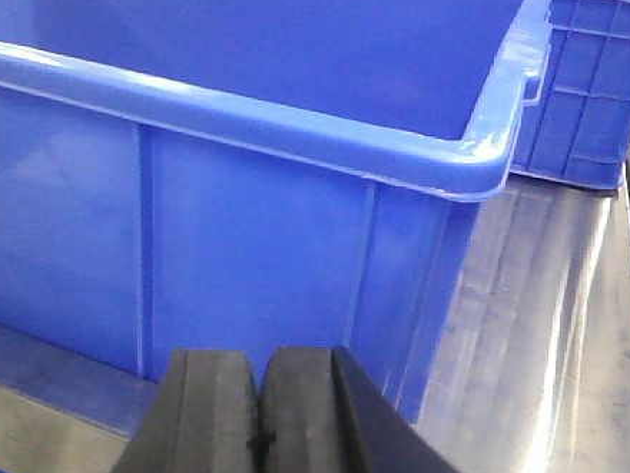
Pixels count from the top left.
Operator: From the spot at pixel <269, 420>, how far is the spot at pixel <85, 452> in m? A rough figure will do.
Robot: 0.26 m.
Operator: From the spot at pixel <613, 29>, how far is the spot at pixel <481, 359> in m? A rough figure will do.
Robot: 0.31 m.
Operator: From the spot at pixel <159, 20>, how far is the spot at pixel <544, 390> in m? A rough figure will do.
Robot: 0.43 m.
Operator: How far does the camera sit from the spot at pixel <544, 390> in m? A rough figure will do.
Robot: 0.41 m.
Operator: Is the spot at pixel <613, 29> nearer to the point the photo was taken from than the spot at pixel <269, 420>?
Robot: No.
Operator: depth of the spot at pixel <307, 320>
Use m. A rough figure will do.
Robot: 0.31 m.
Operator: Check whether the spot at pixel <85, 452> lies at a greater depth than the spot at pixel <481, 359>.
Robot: No.
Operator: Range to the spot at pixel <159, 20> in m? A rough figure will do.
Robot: 0.62 m.
